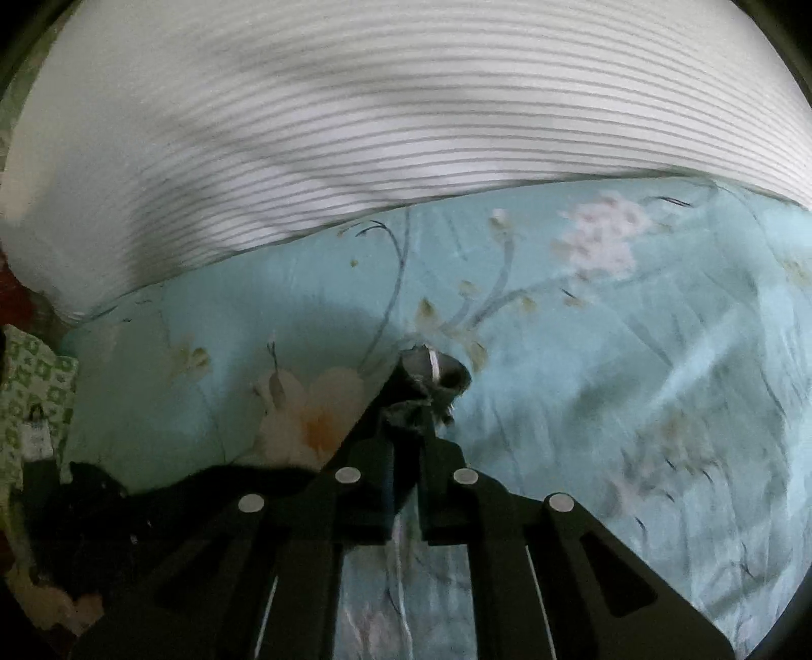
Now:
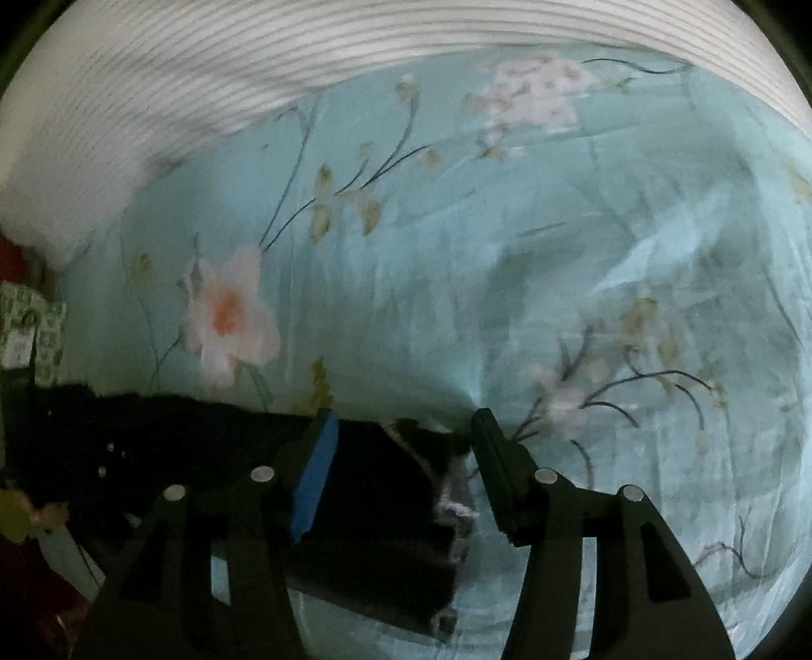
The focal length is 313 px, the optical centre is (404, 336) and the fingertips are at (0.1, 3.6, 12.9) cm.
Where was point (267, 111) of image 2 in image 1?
[339, 216]
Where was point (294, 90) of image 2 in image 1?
[372, 198]
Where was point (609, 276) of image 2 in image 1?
[654, 399]
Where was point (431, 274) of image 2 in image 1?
[531, 409]
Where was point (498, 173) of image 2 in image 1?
[579, 320]
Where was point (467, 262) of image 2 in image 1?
[558, 397]
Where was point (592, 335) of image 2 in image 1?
[644, 445]
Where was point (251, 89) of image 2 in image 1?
[327, 190]
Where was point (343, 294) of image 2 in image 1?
[453, 423]
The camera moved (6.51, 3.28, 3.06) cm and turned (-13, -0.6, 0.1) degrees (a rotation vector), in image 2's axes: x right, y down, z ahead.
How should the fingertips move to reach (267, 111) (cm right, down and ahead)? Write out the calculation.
In image 1: (339, 216)
Lens distortion: too large to triangulate
Estimated depth ≈ 18.6 cm
Right of the camera ≈ -11.1 cm
Down from the camera ≈ -18.2 cm
Offset = (right, down, depth) - fingertips = (-11.1, -18.2, 18.6) - (0.1, 3.6, 12.9) = (-11.2, -21.8, 5.7) cm
Between the fingers? no
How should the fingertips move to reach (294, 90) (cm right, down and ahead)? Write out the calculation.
In image 1: (372, 198)
Lens distortion: too large to triangulate
Estimated depth ≈ 17.1 cm
Right of the camera ≈ -8.4 cm
Down from the camera ≈ -18.7 cm
Offset = (right, down, depth) - fingertips = (-8.4, -18.7, 17.1) - (0.1, 3.6, 12.9) = (-8.5, -22.3, 4.2) cm
Between the fingers? no
